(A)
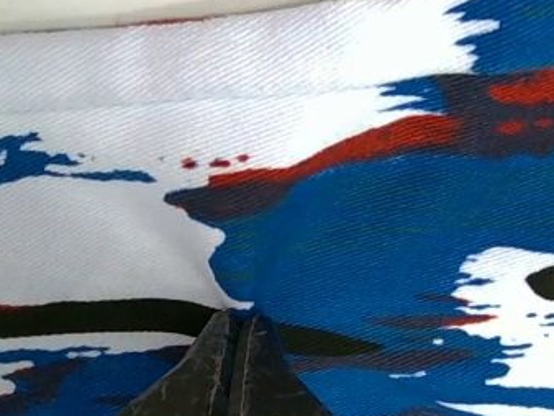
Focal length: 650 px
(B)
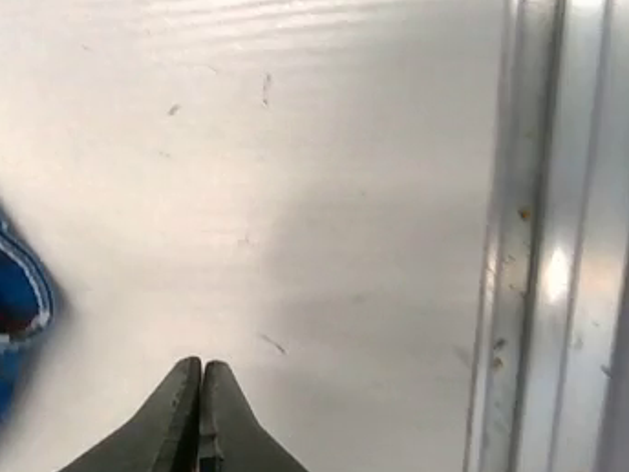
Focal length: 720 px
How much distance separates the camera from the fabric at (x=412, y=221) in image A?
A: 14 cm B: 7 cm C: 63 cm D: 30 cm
A
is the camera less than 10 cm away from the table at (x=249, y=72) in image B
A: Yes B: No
B
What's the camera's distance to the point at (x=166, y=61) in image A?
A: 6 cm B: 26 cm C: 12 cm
C
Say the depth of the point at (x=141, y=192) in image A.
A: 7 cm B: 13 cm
B
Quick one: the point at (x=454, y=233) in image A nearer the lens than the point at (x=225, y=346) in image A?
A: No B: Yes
A
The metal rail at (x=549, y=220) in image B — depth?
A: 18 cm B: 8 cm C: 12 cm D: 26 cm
A
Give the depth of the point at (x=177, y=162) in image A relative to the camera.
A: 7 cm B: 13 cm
B
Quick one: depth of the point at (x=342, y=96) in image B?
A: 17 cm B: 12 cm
A
